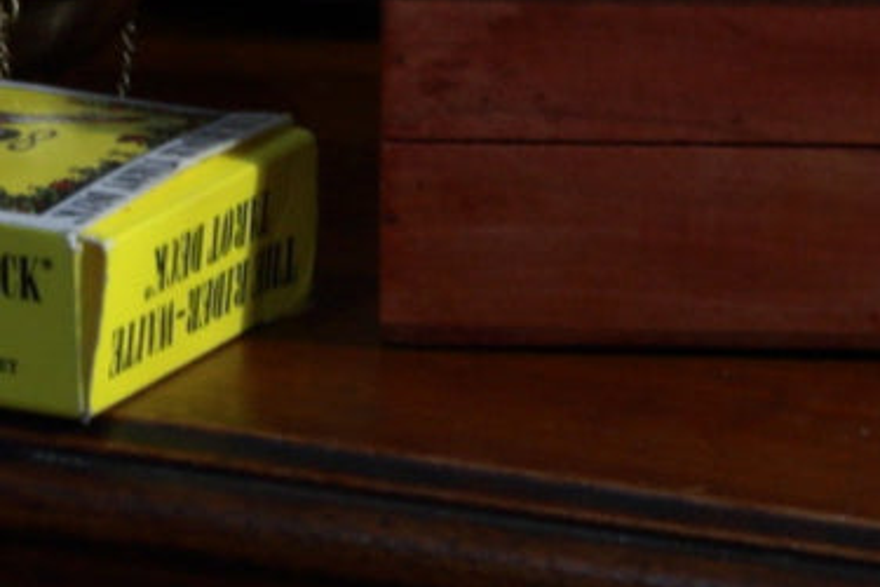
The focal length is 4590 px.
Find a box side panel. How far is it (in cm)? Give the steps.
Location: (202, 261)
Opposite edges: (90, 400), (313, 144)
Size in the image = sqrt((313 - 90)^2 + (400 - 144)^2) = 340 px
True size: about 6.1 cm
Distance from the camera = focal length * true size / size in the image = 4590 * 6.1 / 340 = 82.3 cm
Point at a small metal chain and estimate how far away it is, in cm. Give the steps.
Location: (127, 55)
Opposite edges: (123, 97), (132, 19)
Size in the image = sqrt((132 - 123)^2 + (97 - 19)^2) = 79 px
True size: about 1.6 cm
Distance from the camera = focal length * true size / size in the image = 4590 * 1.6 / 79 = 93.0 cm
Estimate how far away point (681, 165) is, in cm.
82.6
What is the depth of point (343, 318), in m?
0.856
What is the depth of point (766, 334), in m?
0.838
